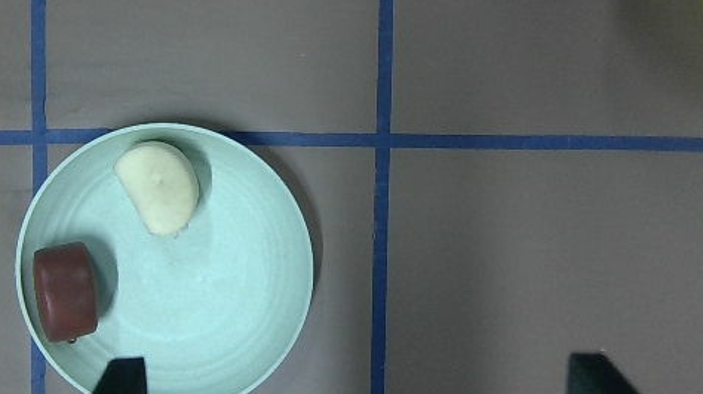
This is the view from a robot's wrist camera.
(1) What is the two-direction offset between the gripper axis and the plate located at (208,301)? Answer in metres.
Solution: It's 0.077m left and 0.099m down.
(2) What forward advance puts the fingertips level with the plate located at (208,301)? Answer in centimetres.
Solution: 31.4cm from the fingertips.
